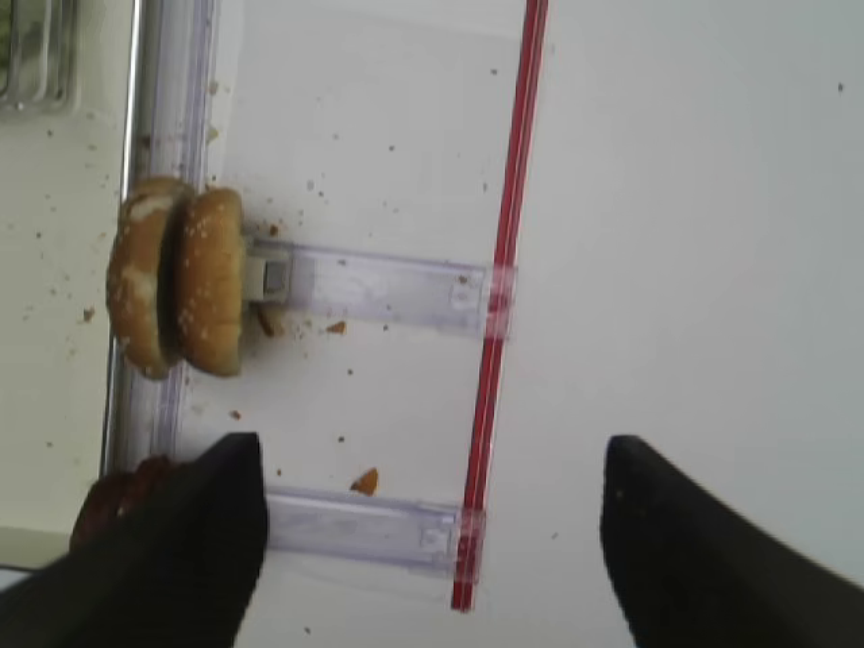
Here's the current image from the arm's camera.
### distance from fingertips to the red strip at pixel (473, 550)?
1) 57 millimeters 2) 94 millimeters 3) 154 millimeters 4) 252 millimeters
4

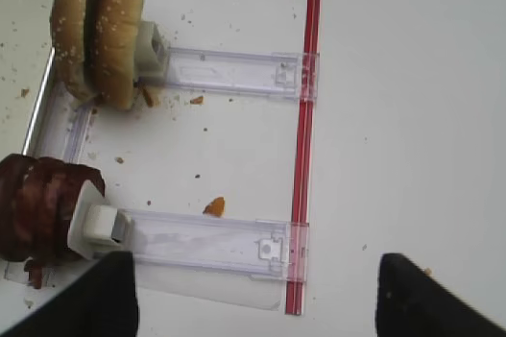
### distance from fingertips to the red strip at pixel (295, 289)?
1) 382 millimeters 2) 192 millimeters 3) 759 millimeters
2

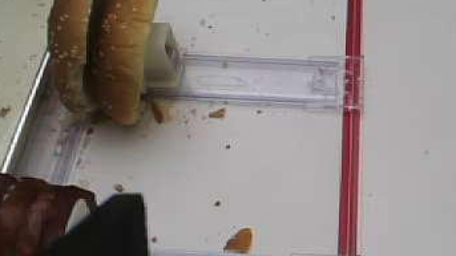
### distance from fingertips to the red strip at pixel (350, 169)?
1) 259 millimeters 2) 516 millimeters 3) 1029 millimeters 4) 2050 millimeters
1

